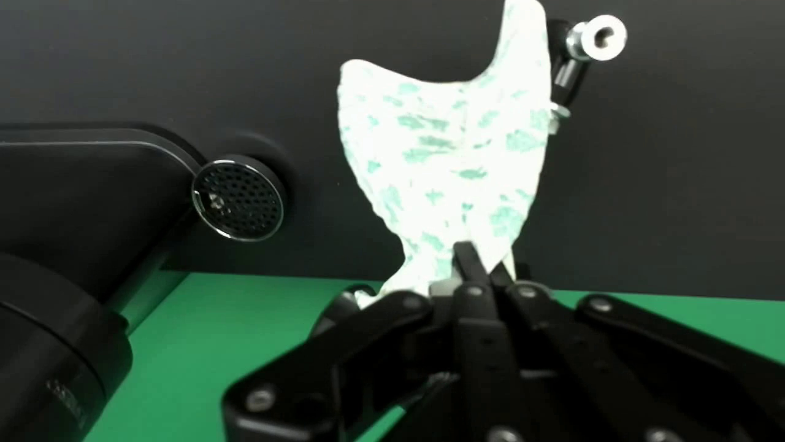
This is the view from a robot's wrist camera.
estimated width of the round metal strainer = 0.09 metres.
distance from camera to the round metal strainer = 0.43 metres.
